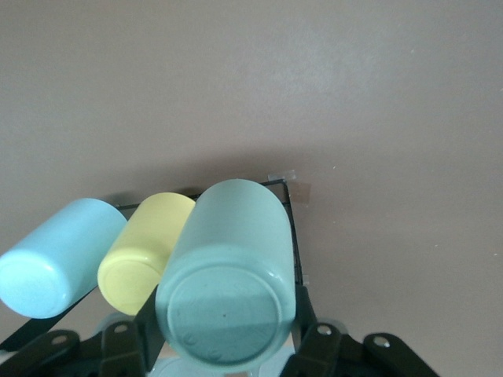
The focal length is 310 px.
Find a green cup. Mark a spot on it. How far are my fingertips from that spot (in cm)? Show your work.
Where the fingertips would meet: at (233, 300), depth ≈ 16.4 cm
Green cup: at (229, 275), depth ≈ 10.9 cm
Ahead = object depth - fingertip depth = 10.9 - 16.4 = -5.5 cm
Right of the fingertips ≈ 0.2 cm
Down from the fingertips ≈ -2.9 cm
Straight-line distance = √(ahead² + right² + down²) = √((-5.5)² + 0.2² + (-2.9)²) = 6.2 cm
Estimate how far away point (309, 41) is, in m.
0.302
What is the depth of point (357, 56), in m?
0.302
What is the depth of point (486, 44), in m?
0.293
